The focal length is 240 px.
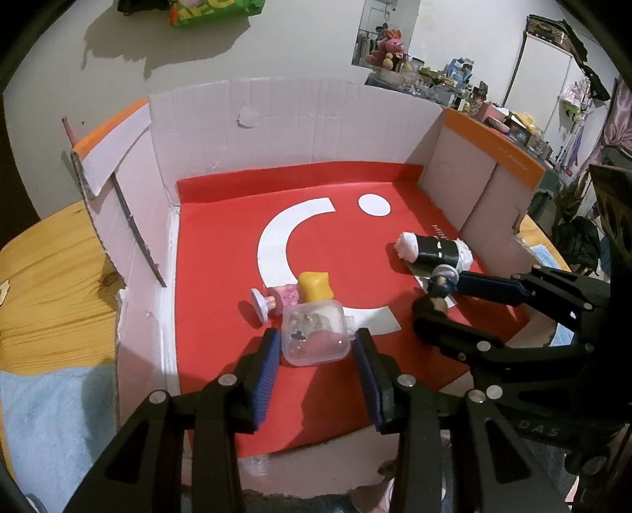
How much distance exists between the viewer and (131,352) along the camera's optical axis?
81mm

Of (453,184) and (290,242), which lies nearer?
(290,242)

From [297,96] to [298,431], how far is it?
22.2 centimetres

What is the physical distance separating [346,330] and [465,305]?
10.5cm

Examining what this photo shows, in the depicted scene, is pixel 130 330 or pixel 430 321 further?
pixel 430 321

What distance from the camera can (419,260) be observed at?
162 millimetres

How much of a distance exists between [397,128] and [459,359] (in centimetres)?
20.5

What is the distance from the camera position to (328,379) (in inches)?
4.63

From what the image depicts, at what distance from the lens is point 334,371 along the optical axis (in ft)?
0.396

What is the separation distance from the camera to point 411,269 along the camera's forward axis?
17.4cm

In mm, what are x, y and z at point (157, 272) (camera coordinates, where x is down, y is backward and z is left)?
(-1, -134, 103)

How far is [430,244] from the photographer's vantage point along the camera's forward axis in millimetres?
163

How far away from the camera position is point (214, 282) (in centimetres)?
14.8

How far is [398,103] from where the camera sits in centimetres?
17.2

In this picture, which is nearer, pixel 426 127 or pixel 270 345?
pixel 270 345

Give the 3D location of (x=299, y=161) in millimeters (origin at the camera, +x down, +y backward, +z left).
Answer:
(-99, -198, 15)

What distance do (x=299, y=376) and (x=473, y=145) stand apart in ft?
0.776

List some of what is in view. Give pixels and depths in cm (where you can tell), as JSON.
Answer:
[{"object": "clear plastic case", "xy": [316, 334]}, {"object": "wooden table", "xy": [51, 276]}, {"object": "yellow-haired pink figurine", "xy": [294, 296], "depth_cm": 13.5}, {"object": "white cardboard box", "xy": [273, 122], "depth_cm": 16.4}]
